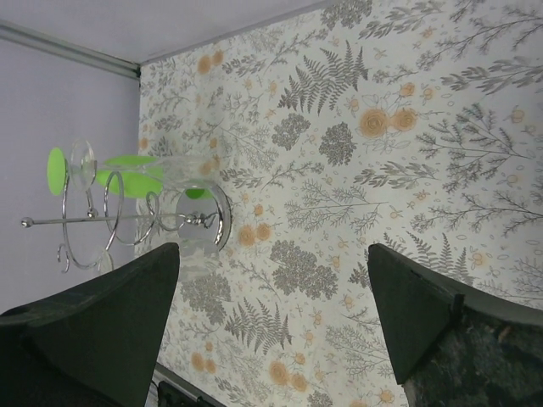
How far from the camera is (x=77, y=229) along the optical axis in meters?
0.783

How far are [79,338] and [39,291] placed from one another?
0.838m

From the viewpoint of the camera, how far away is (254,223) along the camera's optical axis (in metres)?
0.586

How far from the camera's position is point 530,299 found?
0.350 m

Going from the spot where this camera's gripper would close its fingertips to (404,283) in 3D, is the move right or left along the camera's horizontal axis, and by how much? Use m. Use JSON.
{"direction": "right", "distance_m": 0.042}

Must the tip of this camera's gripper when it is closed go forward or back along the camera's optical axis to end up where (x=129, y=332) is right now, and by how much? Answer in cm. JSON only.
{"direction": "back", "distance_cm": 5.1}

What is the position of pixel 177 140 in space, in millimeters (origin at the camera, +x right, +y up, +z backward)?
(-210, 146, -720)

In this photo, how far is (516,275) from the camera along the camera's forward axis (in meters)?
0.357

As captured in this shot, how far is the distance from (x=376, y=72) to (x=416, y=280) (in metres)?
0.419

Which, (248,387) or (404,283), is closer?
(404,283)

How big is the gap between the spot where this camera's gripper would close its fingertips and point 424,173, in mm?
330

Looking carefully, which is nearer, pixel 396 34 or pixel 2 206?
pixel 396 34

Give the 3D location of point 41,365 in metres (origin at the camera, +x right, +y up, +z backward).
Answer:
(-0.044, -0.030, -0.062)

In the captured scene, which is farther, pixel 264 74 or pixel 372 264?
pixel 264 74

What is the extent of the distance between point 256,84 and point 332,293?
0.375m

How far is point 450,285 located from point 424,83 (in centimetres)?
39.1

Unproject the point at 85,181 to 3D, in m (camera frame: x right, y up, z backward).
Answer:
(-0.238, 0.033, -0.415)

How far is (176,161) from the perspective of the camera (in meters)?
0.543

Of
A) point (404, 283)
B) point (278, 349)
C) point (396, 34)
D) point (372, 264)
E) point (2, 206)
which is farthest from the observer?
point (2, 206)

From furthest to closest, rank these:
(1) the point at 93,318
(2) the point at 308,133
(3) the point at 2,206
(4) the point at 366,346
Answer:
(3) the point at 2,206, (2) the point at 308,133, (4) the point at 366,346, (1) the point at 93,318

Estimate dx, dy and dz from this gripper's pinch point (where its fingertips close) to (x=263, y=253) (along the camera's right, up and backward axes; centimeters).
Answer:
(-1.8, -6.1, -42.7)

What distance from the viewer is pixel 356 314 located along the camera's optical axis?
47.1cm

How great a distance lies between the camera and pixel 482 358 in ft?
0.218

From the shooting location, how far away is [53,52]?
71.3 cm

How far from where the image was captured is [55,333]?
6.6cm

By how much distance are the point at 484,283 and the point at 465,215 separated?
8.0cm

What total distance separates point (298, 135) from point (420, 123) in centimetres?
18.5
